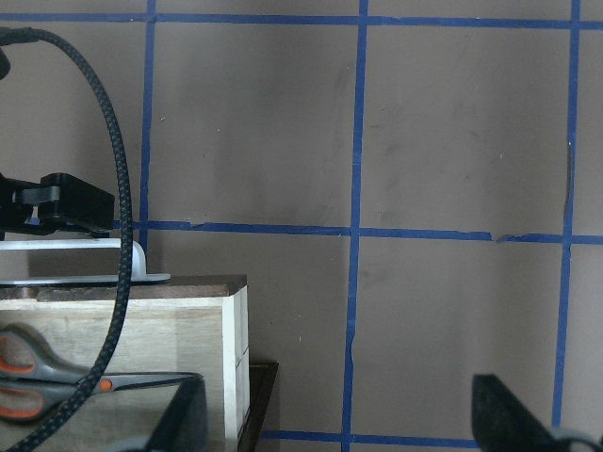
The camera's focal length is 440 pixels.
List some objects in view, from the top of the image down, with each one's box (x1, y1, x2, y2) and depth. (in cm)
1. white plastic bracket: [0, 238, 171, 285], 37.8 cm
2. white wooden box: [0, 276, 250, 452], 38.1 cm
3. orange and gray scissors: [0, 326, 196, 422], 38.5 cm

